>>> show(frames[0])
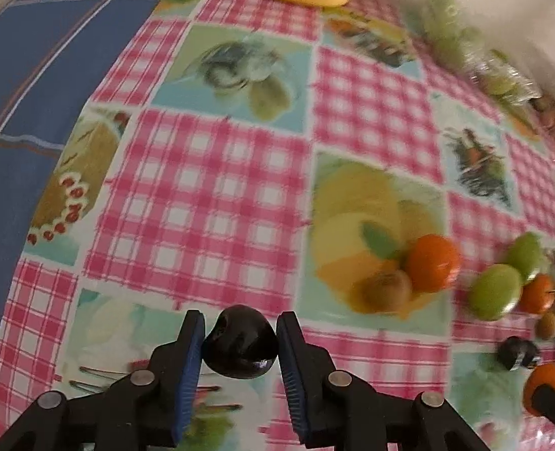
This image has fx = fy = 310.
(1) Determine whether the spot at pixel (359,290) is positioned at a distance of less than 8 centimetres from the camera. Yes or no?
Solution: no
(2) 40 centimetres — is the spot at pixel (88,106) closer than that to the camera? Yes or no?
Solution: yes
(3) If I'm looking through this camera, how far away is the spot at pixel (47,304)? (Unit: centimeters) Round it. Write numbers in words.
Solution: fourteen centimetres
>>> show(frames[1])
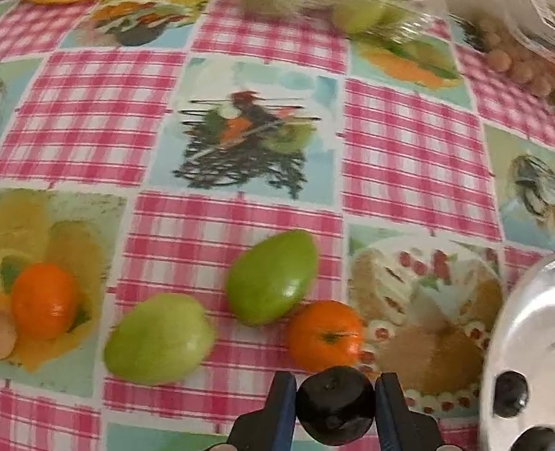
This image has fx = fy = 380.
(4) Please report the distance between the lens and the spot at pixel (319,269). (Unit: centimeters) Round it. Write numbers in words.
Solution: twenty-one centimetres
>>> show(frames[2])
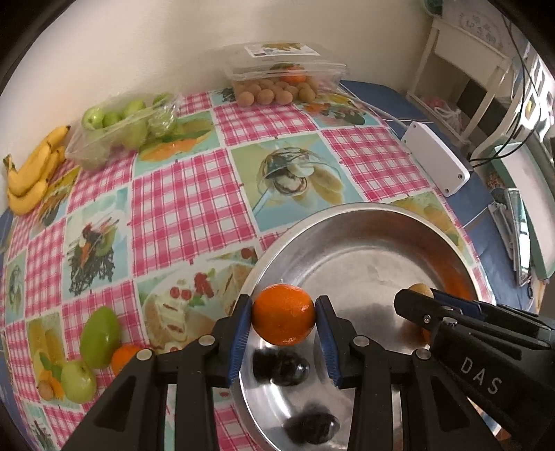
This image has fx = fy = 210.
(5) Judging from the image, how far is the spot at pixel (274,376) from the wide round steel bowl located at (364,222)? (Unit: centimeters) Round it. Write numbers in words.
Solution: fourteen centimetres
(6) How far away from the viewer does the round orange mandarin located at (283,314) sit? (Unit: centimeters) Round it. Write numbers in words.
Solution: eleven centimetres
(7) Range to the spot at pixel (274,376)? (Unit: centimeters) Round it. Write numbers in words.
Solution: twelve centimetres
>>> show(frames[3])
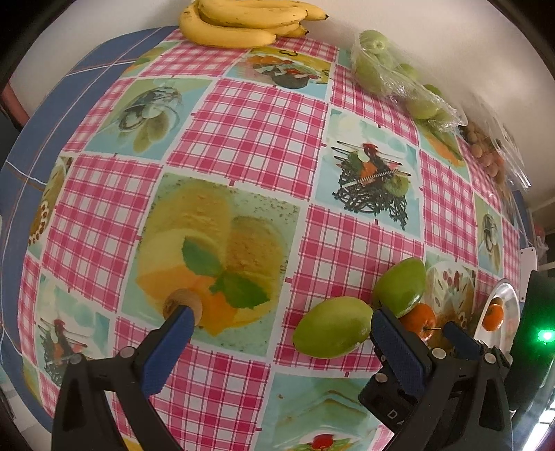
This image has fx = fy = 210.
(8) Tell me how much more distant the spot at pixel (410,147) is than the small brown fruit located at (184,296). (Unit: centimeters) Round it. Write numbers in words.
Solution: eight centimetres
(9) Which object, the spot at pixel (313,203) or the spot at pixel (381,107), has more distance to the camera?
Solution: the spot at pixel (381,107)
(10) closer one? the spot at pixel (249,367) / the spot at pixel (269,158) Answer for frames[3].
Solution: the spot at pixel (249,367)
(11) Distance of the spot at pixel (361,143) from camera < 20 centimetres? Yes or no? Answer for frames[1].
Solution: no
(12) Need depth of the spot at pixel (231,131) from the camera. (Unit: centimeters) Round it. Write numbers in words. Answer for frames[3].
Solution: sixteen centimetres
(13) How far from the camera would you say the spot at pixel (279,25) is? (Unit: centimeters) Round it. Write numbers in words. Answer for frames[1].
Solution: thirty centimetres
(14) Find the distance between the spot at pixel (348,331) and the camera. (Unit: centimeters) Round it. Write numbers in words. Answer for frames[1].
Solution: seventeen centimetres
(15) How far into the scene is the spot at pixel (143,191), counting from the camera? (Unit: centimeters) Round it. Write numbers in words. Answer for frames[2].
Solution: twenty centimetres
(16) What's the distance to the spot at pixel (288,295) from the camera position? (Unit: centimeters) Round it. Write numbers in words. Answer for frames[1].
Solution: seventeen centimetres
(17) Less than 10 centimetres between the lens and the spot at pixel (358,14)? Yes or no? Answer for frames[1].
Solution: no
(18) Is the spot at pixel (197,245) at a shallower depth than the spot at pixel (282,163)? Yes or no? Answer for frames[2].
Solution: yes
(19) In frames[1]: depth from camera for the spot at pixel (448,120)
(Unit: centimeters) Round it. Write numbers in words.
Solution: twenty-eight centimetres
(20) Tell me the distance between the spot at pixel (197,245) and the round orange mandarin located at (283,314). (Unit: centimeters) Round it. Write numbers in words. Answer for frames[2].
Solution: eleven centimetres
